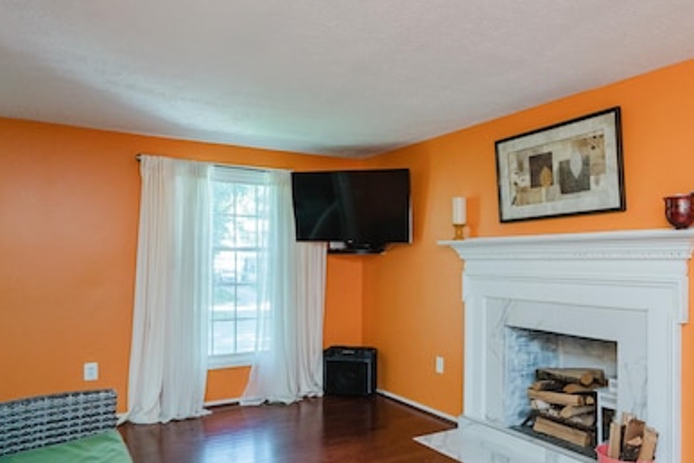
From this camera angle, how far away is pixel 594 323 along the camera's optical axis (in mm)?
2988

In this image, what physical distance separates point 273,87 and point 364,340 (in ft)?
9.33

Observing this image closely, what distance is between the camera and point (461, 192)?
4061 millimetres

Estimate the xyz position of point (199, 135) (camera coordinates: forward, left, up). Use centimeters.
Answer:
(437, 113, 74)

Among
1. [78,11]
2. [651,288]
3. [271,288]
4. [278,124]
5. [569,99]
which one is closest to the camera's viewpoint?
[78,11]

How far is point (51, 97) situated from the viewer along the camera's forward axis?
3430 mm

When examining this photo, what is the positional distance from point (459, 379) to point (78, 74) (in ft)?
10.3

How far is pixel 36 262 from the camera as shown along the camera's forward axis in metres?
3.97

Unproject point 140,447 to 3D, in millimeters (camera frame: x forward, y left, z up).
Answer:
(3560, 1327, -1408)

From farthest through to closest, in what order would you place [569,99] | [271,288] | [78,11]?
[271,288] → [569,99] → [78,11]

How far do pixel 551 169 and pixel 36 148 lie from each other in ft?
11.5

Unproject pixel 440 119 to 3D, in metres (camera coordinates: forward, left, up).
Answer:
(3.79, -0.66, 0.77)

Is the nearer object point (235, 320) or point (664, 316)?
point (664, 316)

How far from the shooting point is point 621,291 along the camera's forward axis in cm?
282

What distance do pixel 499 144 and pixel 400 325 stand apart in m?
1.87

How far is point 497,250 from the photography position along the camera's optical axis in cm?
361

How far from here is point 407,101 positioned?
3364mm

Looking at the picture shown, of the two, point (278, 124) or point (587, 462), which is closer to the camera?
point (587, 462)

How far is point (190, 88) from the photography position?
3194 mm

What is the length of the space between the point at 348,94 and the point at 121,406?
113 inches

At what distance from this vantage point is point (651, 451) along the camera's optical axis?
2.52 m

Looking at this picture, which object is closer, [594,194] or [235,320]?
[594,194]

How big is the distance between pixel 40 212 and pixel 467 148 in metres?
3.09
